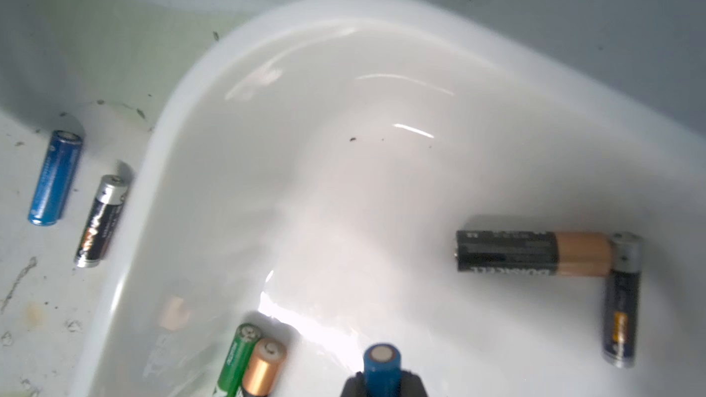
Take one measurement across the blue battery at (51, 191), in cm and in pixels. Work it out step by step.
Physical size ≈ 4.4 cm
Opposite edges: (42, 225), (69, 132)
Apparent size = sqrt((69 - 42)^2 + (225 - 132)^2) = 97 px
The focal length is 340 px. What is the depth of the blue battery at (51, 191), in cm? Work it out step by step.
Distance from the camera = focal length * physical size / apparent size = 340 * 4.4 / 97 = 15.4 cm
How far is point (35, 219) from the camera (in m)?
0.16
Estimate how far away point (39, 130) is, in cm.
16.3
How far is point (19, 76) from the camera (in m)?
0.16
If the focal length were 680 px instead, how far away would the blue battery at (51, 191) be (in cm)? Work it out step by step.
Distance from the camera = focal length * physical size / apparent size = 680 * 4.4 / 97 = 30.8 cm
